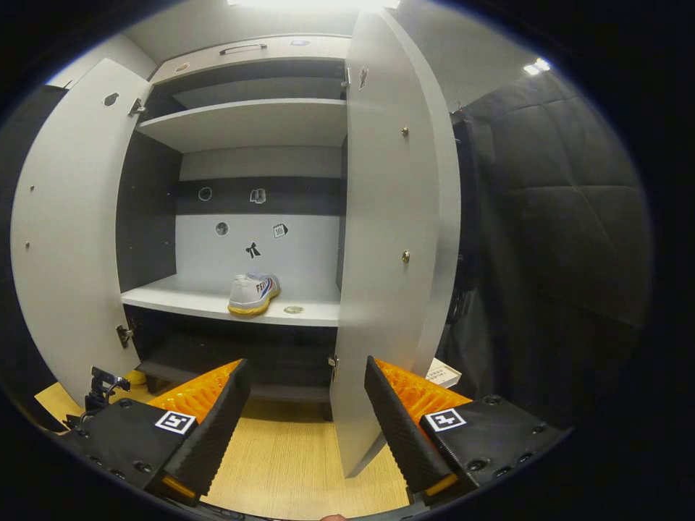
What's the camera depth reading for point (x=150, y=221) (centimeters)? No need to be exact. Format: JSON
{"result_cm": 41}

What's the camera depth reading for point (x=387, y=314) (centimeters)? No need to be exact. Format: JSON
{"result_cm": 17}

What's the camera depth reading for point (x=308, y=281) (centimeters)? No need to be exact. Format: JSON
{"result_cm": 63}

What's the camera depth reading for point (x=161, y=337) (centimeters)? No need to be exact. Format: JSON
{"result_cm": 44}

